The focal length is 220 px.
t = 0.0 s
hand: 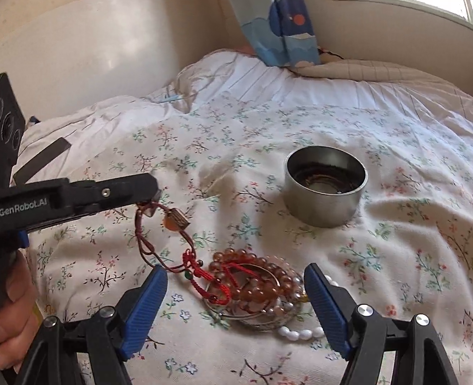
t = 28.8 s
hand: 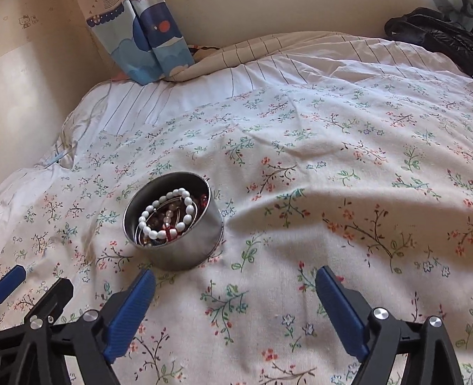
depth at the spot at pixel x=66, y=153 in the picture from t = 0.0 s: 13.5 inches.
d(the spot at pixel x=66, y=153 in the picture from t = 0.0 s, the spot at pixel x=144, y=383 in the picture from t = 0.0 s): 17.3 inches.
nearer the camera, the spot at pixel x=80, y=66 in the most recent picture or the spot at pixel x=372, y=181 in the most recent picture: The spot at pixel x=372, y=181 in the most recent picture.
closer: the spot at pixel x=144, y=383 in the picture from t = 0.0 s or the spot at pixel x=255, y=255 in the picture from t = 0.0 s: The spot at pixel x=144, y=383 in the picture from t = 0.0 s.
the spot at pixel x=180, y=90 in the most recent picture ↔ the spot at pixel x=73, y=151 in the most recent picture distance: 16.7 inches.
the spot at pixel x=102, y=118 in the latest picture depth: 23.2 inches.
